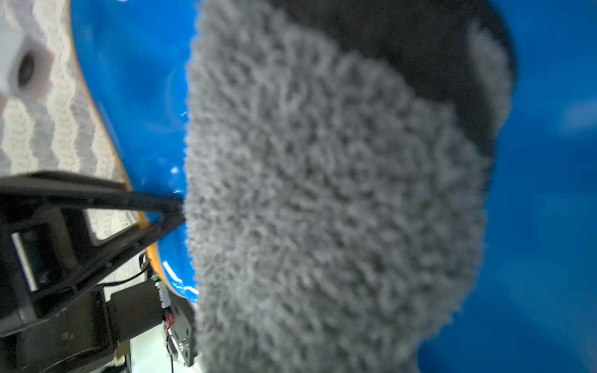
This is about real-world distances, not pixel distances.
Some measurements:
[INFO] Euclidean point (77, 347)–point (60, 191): 24.2 centimetres
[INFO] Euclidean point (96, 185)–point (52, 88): 42.5 centimetres
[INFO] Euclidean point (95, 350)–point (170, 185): 26.1 centimetres
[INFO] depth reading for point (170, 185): 13.4 centimetres
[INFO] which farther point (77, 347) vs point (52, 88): point (52, 88)
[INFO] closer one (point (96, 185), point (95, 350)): point (96, 185)
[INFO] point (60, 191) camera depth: 10.2 centimetres
